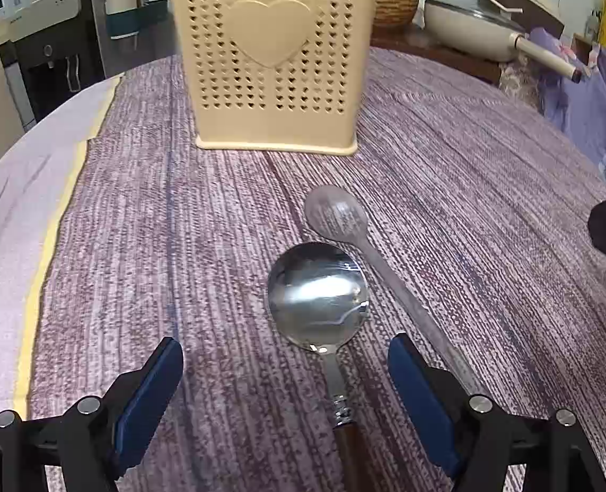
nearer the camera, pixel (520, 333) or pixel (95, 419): pixel (95, 419)
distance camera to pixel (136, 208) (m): 0.20
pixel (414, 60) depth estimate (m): 0.50
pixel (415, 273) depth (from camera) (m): 0.17
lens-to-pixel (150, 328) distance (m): 0.14
